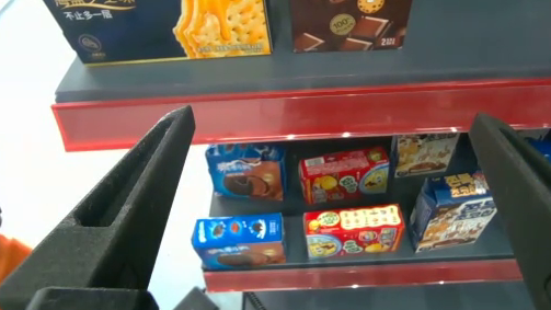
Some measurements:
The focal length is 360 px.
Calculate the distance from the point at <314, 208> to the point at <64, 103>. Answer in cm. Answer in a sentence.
A straight line from the point at <314, 208> to the point at <64, 103> would be 43.1 cm long.
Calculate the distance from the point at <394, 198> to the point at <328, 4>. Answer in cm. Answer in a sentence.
A straight line from the point at <394, 198> to the point at <328, 4> would be 44.2 cm long.
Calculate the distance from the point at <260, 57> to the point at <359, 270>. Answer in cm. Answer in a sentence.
A straight line from the point at <260, 57> to the point at <359, 270> would be 39.7 cm long.
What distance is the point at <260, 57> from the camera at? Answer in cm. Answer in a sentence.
Relative to the camera, the point at <260, 57> sits at a depth of 27.4 cm.
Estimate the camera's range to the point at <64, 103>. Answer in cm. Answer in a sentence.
From the lens, the point at <64, 103> is about 27.2 cm away.
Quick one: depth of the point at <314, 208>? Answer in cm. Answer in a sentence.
Looking through the camera, the point at <314, 208> is about 61.7 cm away.
